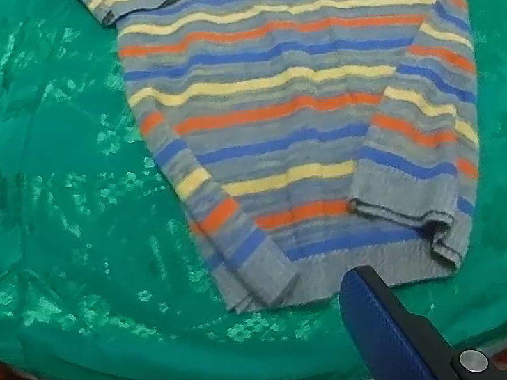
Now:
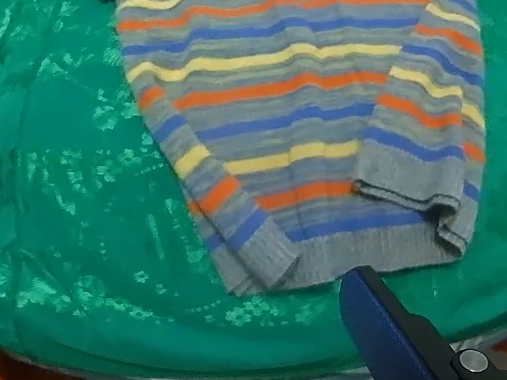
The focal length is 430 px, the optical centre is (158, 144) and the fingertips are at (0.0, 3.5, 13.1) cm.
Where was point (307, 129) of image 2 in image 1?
[303, 150]
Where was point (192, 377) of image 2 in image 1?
out of view
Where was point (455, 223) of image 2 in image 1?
[450, 238]
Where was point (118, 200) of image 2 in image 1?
[120, 222]
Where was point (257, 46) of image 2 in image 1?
[254, 71]
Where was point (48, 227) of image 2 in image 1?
[52, 249]
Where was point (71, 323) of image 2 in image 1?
[76, 341]
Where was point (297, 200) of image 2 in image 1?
[294, 220]
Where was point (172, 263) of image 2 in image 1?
[174, 282]
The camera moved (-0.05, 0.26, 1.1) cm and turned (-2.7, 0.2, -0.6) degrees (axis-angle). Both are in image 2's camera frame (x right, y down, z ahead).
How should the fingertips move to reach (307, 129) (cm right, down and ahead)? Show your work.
Same point in image 1: (303, 150)
Lens distortion: small
Without the rotation = (303, 150) rotated by (2.7, -0.2, 0.6) degrees = (301, 131)
Disparity in x = 301 - 307 = -6 px, too small to triangulate
Estimated depth: about 31.9 cm
Right of the camera: about 11.5 cm
Down from the camera: about -1.2 cm
From the fingertips = (right, down, depth) - fingertips = (11.5, -1.2, 31.9) - (0.0, 3.5, 13.1) = (11.5, -4.7, 18.8) cm
Is that point where the fingertips would close? no
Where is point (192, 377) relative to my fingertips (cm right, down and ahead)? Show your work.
Same point in image 1: out of view, so can't triangulate
Estimated depth: about 30.0 cm
Right of the camera: about 2.6 cm
Down from the camera: about 18.2 cm
From the fingertips = (right, down, depth) - fingertips = (2.6, 18.2, 30.0) - (0.0, 3.5, 13.1) = (2.6, 14.7, 16.9) cm
Is that point where the fingertips would close? no
